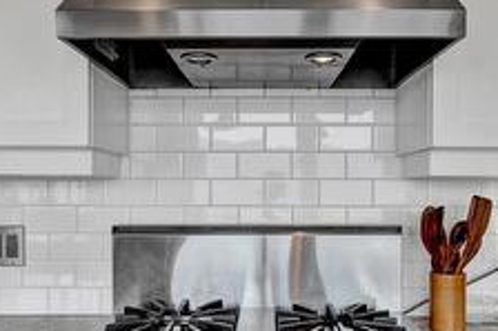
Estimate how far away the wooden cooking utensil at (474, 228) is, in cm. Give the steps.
Endpoints: (482, 195), (463, 271)
Actual size ~ 18.5 cm
Apparent size = sqrt((482 - 463)**2 + (271 - 195)**2) = 78 px
Focal length ~ 780 px
Distance = focal length * actual size / apparent size = 780 * 18.5 / 78 = 185.0 cm
